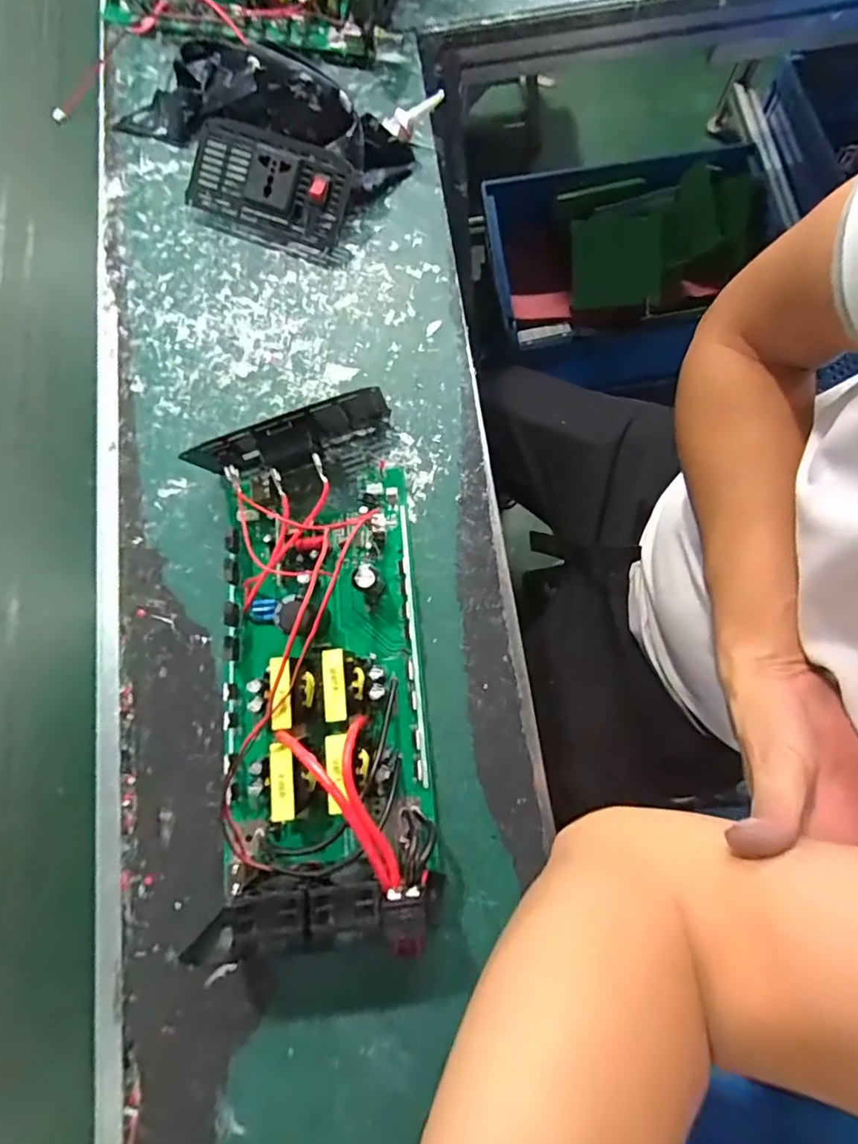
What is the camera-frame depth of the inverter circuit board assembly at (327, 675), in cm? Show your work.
Opposite edges: (284, 413), (316, 948)
Real span across the view ≈ 34.1 cm
Span in the image = √((316 − 284)² + (948 − 413)²) = 536 px
Focal length ≈ 540 px
Distance = focal length × real span / span in the image = 540 × 34.1 / 536 = 34.4 cm
